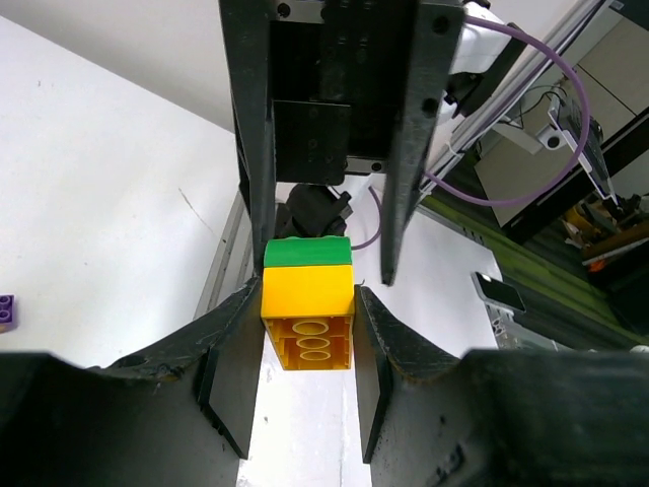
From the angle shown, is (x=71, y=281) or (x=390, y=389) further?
(x=71, y=281)

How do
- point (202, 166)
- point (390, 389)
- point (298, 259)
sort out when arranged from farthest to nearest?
point (202, 166) > point (298, 259) > point (390, 389)

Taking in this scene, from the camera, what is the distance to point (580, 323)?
3.179 metres

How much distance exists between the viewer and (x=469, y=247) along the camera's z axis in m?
0.993

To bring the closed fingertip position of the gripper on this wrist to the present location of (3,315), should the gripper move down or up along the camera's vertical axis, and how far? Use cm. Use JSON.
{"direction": "down", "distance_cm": 4.7}

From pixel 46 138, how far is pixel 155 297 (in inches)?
11.05

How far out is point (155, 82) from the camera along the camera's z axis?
2.490ft

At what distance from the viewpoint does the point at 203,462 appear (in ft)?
0.249

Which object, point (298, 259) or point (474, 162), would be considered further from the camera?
point (474, 162)

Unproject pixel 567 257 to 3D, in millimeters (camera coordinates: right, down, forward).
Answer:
(2480, 102, 4033)

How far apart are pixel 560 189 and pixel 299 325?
145.07 inches

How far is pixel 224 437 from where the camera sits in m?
0.091

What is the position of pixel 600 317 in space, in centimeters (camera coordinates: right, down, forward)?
(244.7, 61.9, 348.9)

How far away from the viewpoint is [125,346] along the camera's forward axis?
0.424 m

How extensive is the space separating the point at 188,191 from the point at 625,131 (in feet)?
10.887

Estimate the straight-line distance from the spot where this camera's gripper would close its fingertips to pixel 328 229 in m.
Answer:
0.374

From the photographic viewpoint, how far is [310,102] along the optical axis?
0.663 feet

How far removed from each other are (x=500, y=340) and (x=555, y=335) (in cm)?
244.5

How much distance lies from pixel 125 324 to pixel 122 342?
0.87 inches

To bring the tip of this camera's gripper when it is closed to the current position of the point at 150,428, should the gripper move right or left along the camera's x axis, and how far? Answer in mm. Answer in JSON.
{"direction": "left", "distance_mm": 18}

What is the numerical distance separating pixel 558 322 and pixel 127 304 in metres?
3.257

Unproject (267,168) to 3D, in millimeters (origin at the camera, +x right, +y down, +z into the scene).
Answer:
(-25, -35, 177)

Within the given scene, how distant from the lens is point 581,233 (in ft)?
14.133

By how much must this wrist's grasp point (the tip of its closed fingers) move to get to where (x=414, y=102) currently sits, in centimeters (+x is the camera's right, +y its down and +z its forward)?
(4.5, -8.0, 2.4)

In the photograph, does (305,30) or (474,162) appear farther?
(474,162)

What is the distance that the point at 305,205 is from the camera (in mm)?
525

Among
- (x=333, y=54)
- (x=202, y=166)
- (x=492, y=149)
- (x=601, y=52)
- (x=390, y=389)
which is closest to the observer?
(x=390, y=389)
